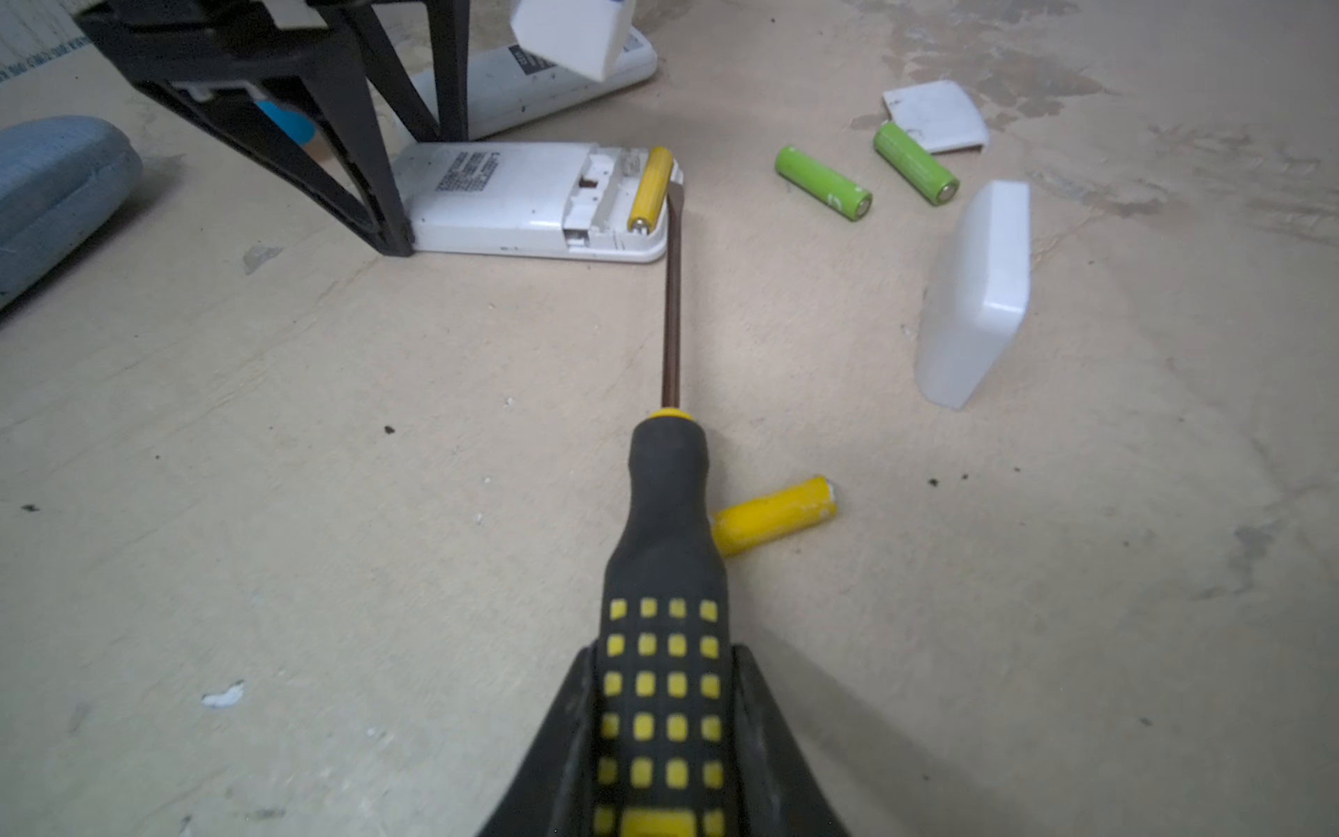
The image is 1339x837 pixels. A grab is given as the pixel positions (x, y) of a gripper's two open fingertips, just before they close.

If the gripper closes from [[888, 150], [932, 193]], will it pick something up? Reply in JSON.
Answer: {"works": false, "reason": "too_narrow"}

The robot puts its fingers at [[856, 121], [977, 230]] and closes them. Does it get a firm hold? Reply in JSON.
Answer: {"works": true}

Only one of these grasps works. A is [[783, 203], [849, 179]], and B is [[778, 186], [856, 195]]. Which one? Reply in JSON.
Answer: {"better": "A", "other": "slips"}

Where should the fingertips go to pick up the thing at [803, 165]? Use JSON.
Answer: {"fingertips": [[785, 222], [848, 162]]}

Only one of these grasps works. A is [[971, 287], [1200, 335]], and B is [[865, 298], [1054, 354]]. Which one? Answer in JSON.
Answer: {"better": "B", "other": "finger_hits_object"}

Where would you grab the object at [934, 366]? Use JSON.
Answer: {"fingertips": [[890, 306], [1022, 335]]}

